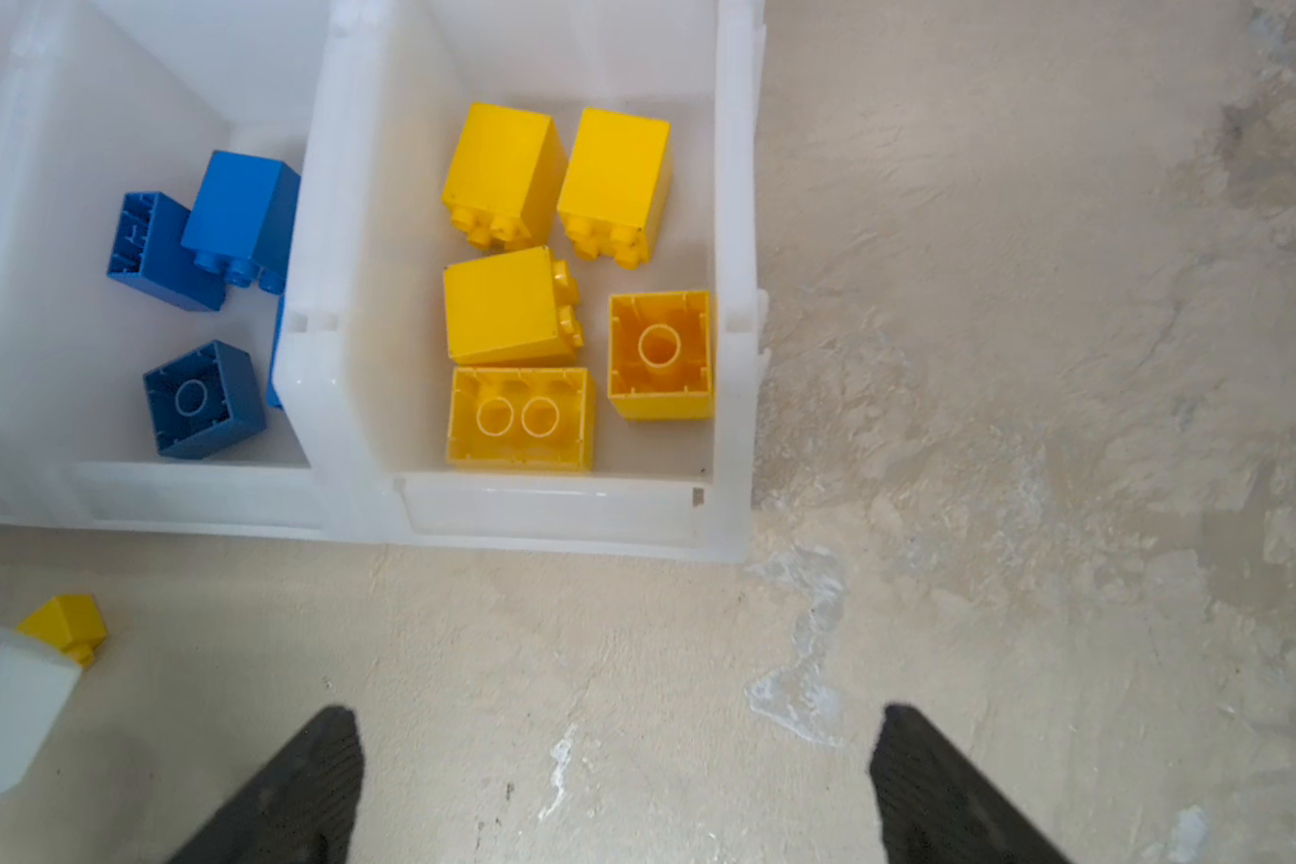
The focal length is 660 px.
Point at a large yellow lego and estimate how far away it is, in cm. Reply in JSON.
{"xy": [509, 295], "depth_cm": 22.3}
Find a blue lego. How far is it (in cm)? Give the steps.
Position in the image: (149, 263)
Endpoints: (154, 296), (189, 213)
Size in the image = √((189 - 154)² + (296 - 213)²) = 90 px
True size ≈ 3.3 cm
Distance = focal length × true size / size in the image = 660 × 3.3 / 90 = 24.2 cm
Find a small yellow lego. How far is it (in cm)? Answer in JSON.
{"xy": [657, 323], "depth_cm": 20.4}
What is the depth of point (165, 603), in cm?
25.6
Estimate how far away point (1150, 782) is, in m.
0.195
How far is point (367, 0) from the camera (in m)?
0.203
